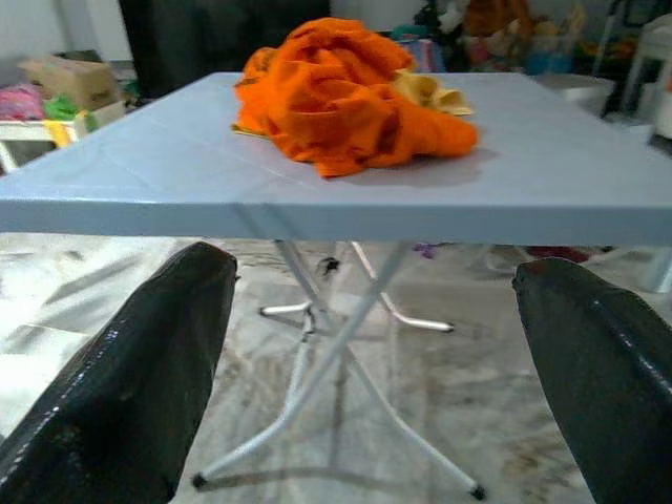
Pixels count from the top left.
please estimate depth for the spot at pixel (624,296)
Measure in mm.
approximately 73 millimeters
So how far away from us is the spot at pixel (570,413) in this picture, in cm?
approximately 8.0 centimeters
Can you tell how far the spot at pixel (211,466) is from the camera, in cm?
approximately 88.4 centimeters
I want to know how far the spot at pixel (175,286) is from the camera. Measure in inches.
approximately 2.9 inches
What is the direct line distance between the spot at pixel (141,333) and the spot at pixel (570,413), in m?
approximately 0.077 meters
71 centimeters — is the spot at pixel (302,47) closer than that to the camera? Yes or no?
yes
